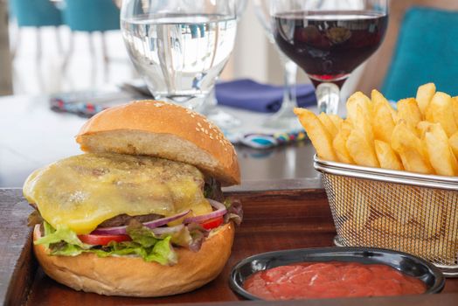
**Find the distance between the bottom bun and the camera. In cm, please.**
65.9 centimeters.

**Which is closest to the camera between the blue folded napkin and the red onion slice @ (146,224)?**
The red onion slice.

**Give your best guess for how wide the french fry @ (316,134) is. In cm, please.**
1.1 centimeters.

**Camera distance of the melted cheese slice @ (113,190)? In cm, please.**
67.4 centimeters.

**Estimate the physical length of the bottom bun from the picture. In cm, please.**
10.0 centimeters.

